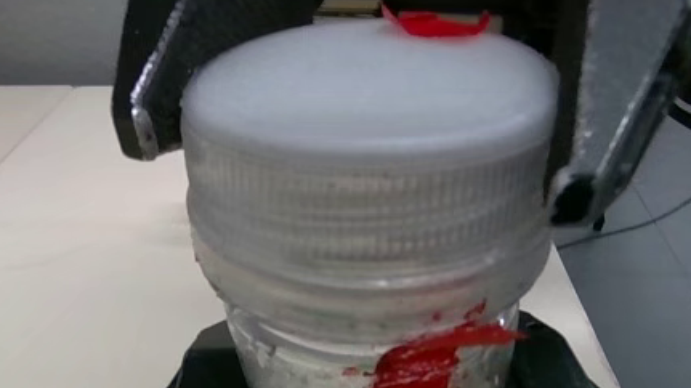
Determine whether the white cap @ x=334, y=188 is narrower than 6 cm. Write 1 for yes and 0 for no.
1
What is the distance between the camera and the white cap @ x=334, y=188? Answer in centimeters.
5.1
